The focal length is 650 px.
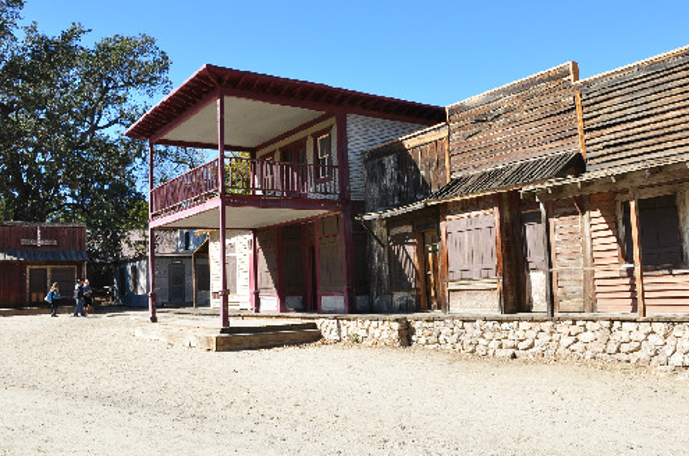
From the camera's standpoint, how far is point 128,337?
59.2 feet

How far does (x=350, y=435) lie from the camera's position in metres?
7.19

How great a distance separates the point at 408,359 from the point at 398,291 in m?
4.28

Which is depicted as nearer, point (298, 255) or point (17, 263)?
point (298, 255)

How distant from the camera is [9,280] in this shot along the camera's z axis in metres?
30.9

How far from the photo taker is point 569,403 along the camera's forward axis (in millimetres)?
8344

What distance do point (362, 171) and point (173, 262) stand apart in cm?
1863

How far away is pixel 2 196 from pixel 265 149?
2174cm

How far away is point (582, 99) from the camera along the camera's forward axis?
12.7m

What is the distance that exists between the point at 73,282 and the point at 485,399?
28.2 meters

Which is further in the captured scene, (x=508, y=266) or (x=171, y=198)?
(x=171, y=198)

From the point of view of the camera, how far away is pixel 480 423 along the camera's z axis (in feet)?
25.1

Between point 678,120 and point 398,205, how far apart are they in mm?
7318

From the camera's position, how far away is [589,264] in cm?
1229

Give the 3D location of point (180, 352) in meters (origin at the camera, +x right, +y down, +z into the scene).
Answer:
(-3.61, 2.74, 14.44)

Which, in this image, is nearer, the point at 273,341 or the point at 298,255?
the point at 273,341

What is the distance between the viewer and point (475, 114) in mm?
14970

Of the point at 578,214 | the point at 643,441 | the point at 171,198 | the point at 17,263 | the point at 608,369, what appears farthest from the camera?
the point at 17,263

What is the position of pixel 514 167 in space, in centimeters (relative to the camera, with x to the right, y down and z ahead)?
(362, -129, 1375)

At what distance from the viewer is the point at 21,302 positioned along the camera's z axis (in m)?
31.0

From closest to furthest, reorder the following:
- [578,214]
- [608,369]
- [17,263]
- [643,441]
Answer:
[643,441] → [608,369] → [578,214] → [17,263]

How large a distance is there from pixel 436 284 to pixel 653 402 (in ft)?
26.3

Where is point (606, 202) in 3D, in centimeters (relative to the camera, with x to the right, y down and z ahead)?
(492, -48, 1211)
